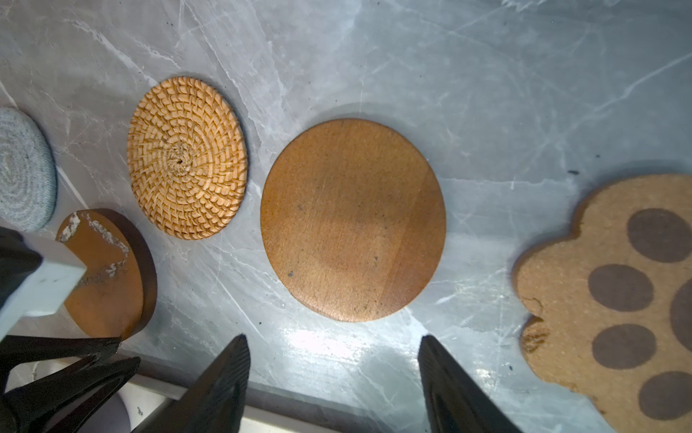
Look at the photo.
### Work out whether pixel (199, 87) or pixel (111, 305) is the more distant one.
pixel (111, 305)

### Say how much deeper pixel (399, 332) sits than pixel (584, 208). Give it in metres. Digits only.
0.039

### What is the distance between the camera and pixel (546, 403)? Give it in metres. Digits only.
0.132

